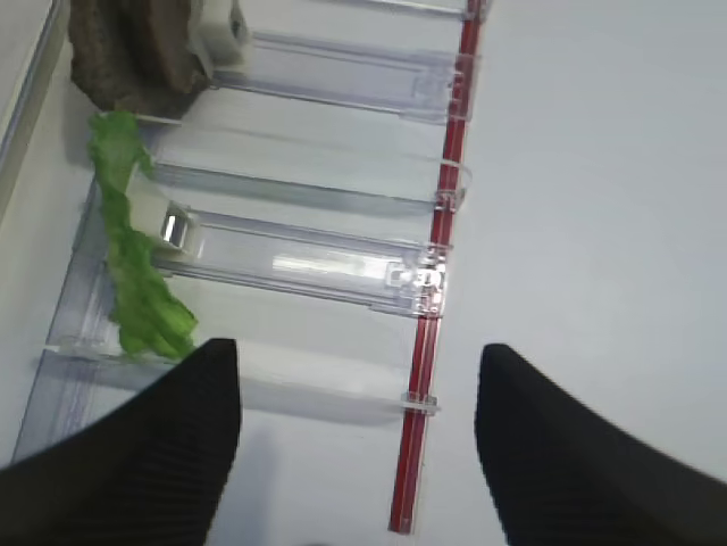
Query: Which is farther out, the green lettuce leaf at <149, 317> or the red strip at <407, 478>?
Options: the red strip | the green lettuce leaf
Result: the red strip
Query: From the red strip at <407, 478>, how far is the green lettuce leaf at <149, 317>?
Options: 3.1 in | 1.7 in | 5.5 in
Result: 5.5 in
